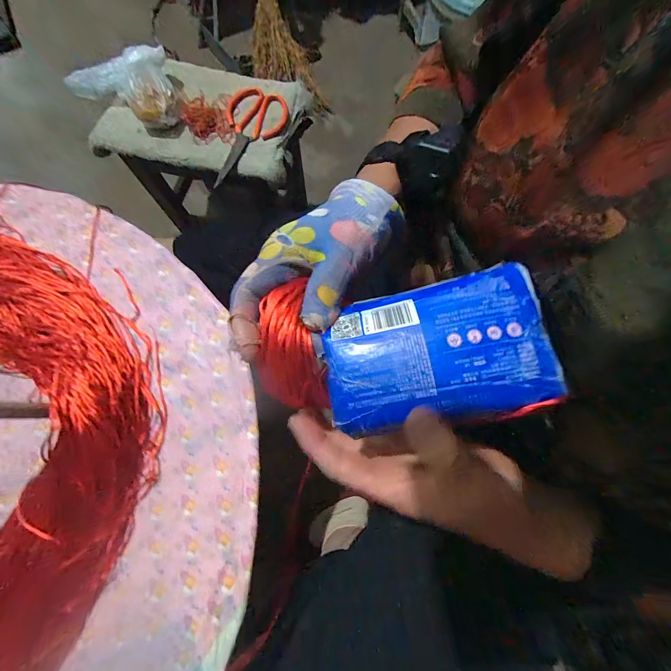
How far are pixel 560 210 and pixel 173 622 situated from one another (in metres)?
0.454

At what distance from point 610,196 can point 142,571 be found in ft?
1.524

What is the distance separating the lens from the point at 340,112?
0.981 m

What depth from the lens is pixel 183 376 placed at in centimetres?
35.2

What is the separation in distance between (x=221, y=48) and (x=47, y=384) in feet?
4.036

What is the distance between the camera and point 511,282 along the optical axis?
178 millimetres

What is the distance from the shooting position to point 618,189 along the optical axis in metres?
0.135

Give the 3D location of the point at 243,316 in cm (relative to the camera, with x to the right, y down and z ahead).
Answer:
(-5.7, -1.2, 19.2)

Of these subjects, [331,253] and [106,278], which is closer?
[331,253]

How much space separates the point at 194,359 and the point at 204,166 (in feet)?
1.190

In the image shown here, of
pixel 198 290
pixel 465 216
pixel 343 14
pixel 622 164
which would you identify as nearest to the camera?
pixel 622 164

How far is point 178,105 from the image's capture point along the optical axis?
0.500 meters

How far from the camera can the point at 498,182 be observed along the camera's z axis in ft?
0.586

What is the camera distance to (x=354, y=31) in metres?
1.041

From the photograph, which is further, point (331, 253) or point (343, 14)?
point (343, 14)

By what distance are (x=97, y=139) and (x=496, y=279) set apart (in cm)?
68.8

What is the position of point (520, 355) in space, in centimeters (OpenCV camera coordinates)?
(9.8, 1.1, 16.4)

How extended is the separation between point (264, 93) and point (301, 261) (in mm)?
515

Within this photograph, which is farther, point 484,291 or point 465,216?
point 465,216

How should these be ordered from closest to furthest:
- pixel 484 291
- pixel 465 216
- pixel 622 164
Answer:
1. pixel 622 164
2. pixel 484 291
3. pixel 465 216

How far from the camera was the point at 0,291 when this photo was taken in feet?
1.131

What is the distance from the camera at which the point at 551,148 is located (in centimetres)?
15.2

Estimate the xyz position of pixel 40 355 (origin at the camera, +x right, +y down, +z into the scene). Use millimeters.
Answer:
(-303, 21, 319)
